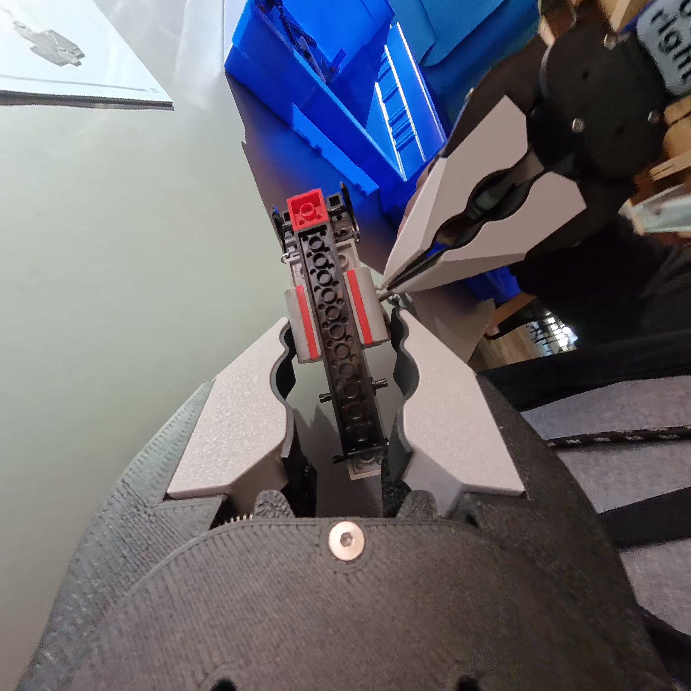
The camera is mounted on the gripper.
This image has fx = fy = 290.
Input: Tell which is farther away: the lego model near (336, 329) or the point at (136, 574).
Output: the lego model near (336, 329)
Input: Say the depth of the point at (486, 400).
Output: 8.4 cm
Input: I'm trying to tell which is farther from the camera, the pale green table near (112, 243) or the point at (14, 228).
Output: the pale green table near (112, 243)
